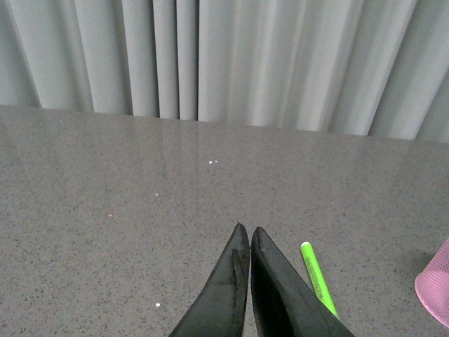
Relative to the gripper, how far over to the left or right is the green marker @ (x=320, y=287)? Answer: Roughly 10.1 cm to the right for the green marker @ (x=320, y=287).
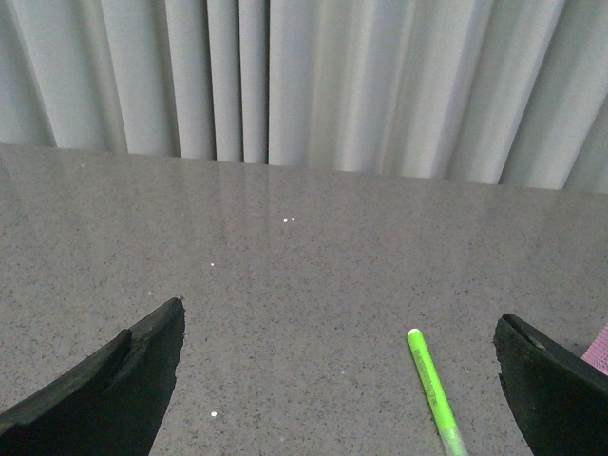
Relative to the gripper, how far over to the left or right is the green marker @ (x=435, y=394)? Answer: Roughly 10.1 cm to the right for the green marker @ (x=435, y=394).
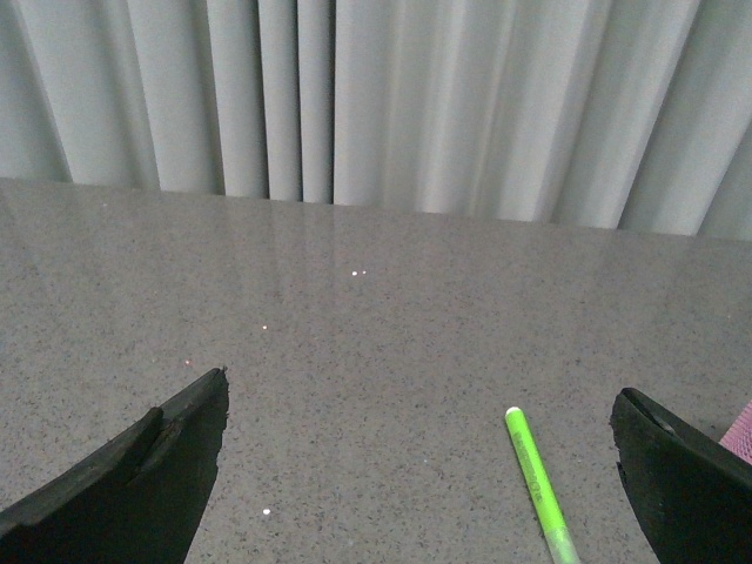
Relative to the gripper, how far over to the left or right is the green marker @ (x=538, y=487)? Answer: Roughly 10.2 cm to the right for the green marker @ (x=538, y=487).
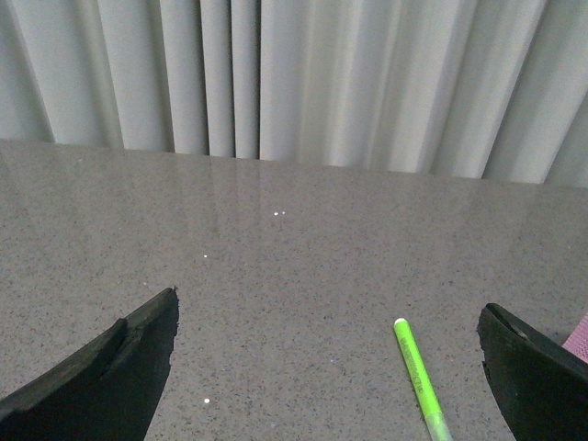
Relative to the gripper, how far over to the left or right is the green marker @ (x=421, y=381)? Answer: Roughly 10.1 cm to the right for the green marker @ (x=421, y=381).
